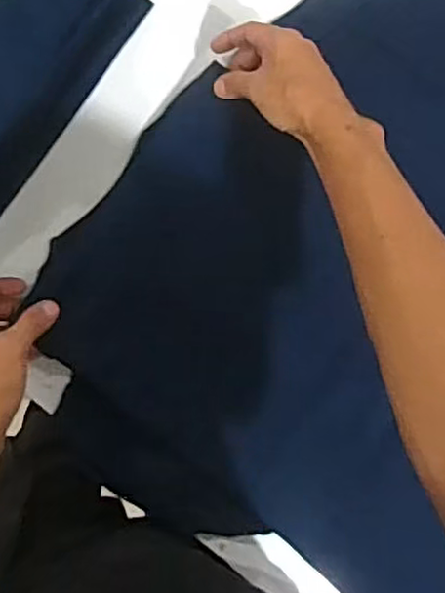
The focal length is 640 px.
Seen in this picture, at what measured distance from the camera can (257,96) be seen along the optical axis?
522mm

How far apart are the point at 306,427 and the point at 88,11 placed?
0.427 metres

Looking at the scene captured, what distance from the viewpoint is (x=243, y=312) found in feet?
2.107

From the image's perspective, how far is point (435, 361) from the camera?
41.5 cm

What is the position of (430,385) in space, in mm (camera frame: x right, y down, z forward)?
(120, 47, 416)

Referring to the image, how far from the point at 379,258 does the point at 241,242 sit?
202 millimetres

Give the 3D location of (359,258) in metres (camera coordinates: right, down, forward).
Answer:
(0.094, -0.029, 0.463)

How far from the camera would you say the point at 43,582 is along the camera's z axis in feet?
1.999

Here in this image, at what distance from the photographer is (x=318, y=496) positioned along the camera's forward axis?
63.2cm

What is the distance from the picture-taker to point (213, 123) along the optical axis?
59.1 cm

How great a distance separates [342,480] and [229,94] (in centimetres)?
35.0

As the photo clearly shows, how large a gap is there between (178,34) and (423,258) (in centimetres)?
31.5

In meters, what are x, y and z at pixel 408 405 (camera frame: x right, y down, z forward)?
(0.110, 0.060, 0.431)

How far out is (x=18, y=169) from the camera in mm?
550

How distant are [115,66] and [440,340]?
1.200 feet

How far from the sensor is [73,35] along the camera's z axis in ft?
1.750

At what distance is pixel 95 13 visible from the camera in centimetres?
54.2

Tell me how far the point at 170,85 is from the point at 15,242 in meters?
0.207
